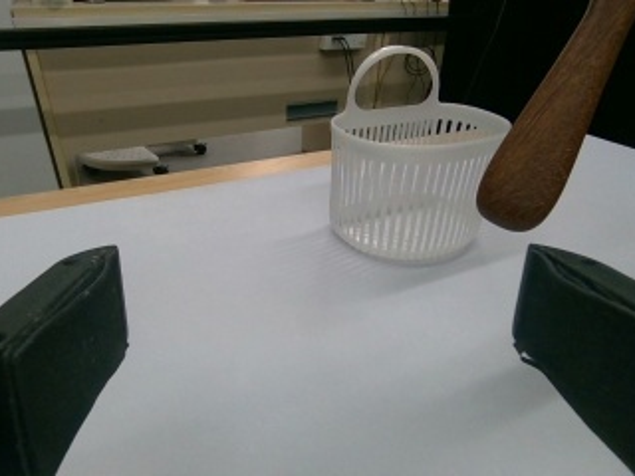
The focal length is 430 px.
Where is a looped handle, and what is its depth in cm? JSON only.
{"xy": [387, 52], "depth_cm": 33.4}
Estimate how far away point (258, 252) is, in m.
0.34
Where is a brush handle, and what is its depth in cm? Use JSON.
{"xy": [526, 173], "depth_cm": 17.3}
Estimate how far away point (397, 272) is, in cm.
31.8
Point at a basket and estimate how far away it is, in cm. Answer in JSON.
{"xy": [413, 151], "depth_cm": 27.9}
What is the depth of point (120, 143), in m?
1.40
